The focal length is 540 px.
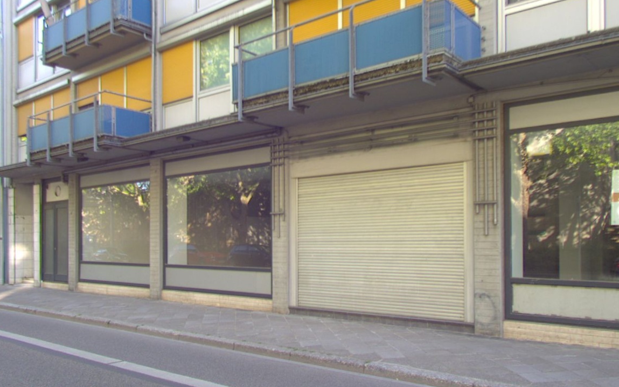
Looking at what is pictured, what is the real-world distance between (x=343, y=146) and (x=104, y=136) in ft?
19.0

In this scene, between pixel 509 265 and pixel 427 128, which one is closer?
pixel 509 265

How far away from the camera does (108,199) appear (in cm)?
1612

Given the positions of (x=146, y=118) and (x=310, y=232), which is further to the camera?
(x=146, y=118)

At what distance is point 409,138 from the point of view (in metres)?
9.02

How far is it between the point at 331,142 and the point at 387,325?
329 cm

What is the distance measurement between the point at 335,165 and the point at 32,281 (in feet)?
41.2

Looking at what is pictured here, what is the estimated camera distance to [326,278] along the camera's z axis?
9.92 metres

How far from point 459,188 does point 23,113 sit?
15.3m

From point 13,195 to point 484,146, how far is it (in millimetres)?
15826

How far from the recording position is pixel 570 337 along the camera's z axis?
24.4ft

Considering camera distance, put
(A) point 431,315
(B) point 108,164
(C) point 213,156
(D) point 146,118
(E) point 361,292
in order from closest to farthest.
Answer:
(A) point 431,315 < (E) point 361,292 < (C) point 213,156 < (D) point 146,118 < (B) point 108,164

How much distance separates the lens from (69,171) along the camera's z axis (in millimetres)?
15423

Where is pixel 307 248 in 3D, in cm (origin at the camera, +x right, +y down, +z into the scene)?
(-4, 103, 1024)

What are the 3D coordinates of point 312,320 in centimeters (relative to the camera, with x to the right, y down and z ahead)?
(6, 224, 965)

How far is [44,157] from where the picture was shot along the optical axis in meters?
13.7

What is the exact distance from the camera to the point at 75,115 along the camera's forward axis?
12.8 m

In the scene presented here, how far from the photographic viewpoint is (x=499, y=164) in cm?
813

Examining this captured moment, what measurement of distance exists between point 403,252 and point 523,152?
2359 millimetres

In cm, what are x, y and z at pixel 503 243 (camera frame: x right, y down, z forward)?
(280, 71, 803)

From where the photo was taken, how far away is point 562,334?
7534 millimetres

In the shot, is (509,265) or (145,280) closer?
(509,265)

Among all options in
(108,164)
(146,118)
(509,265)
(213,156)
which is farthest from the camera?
(108,164)
